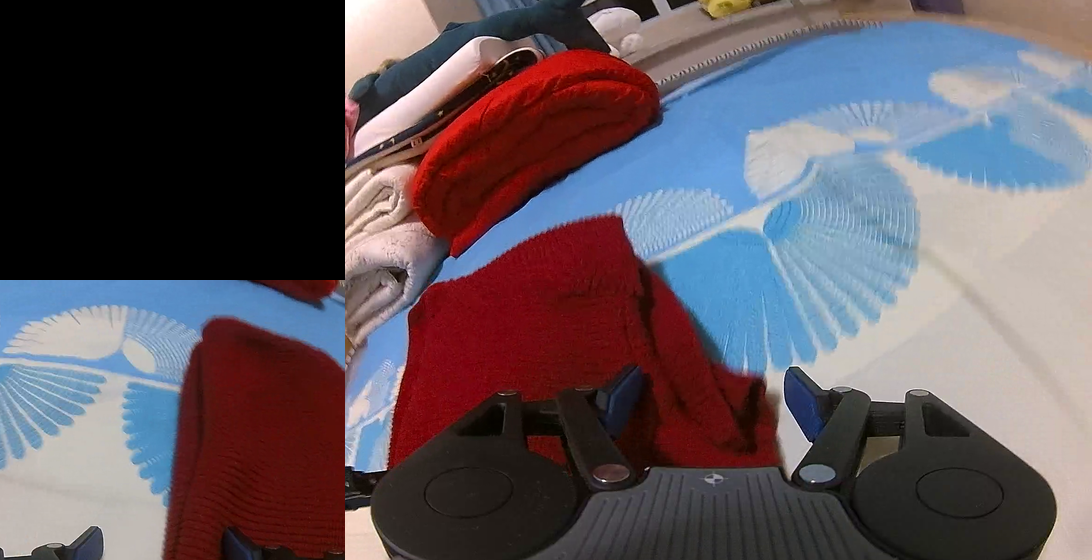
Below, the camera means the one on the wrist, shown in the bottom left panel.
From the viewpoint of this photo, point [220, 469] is 173 mm away.
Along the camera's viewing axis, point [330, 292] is 621 mm out.
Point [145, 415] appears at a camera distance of 264 mm.
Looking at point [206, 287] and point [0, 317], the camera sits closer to point [0, 317].
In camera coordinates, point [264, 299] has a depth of 561 mm.
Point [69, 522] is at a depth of 184 mm.
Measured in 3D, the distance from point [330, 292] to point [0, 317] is 736 mm.
